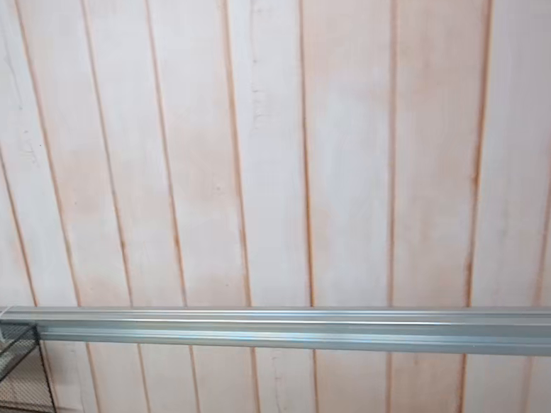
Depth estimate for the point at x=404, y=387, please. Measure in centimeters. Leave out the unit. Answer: 53
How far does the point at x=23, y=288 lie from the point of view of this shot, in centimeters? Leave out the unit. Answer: 58
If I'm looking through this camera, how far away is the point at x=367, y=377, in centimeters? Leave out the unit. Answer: 54
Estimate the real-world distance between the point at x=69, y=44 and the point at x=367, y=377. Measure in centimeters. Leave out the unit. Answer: 46
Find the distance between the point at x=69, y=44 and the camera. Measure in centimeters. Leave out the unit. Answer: 50
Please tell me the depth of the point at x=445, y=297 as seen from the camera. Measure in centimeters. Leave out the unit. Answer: 50
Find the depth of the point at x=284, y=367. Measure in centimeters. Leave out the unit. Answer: 55
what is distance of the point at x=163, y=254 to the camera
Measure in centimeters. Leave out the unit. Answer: 54
